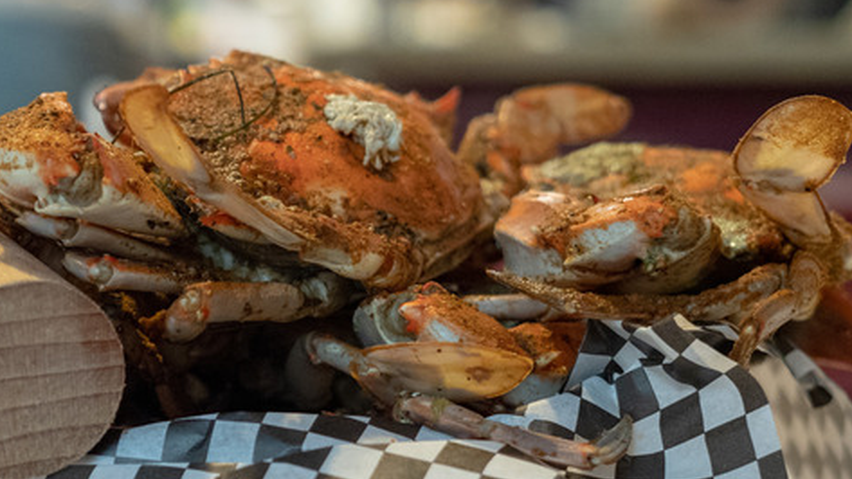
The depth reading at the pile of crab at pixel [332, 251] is 418 mm.
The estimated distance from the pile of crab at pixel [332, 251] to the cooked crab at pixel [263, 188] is 28 mm.
